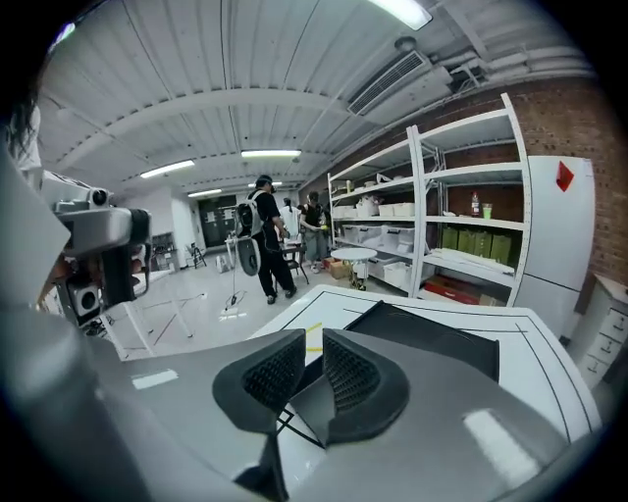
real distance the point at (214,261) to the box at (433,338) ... 17 ft
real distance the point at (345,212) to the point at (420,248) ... 5 ft
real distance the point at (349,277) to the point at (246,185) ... 16 ft
